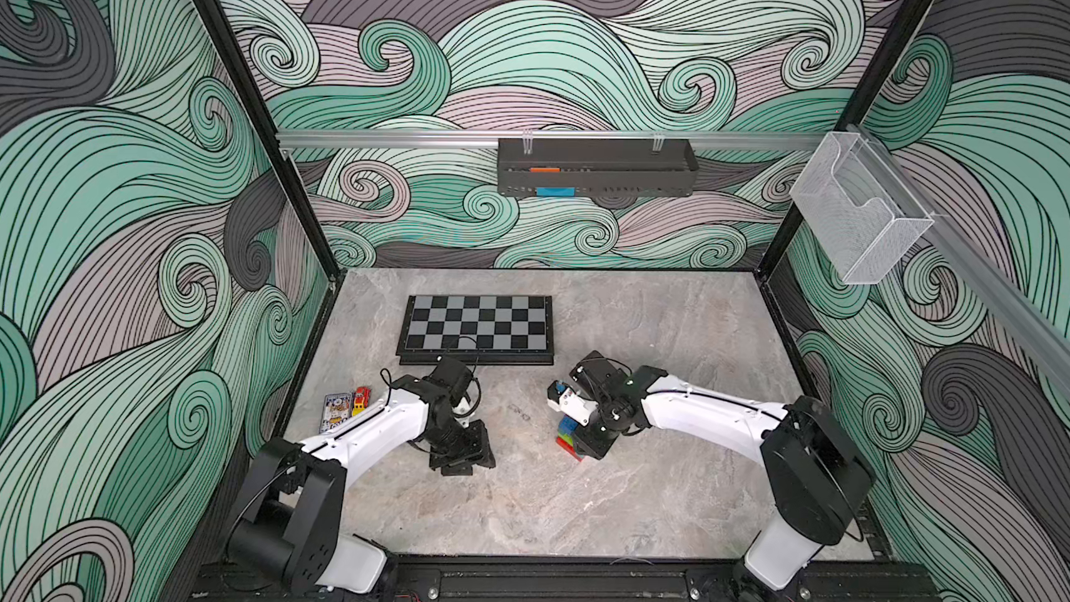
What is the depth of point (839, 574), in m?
0.777
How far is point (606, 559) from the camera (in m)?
0.788
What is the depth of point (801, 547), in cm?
53.6
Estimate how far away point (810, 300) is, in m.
1.089
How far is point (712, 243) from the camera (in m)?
1.221
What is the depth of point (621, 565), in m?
0.795
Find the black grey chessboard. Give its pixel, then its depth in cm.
(495, 330), 106.1 cm
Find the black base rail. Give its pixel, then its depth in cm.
(871, 582), 77.7 cm
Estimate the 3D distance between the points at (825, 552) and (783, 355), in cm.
42.3
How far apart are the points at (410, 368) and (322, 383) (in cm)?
19.3
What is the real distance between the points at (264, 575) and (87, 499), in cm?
34.8
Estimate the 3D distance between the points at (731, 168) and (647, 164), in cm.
23.6
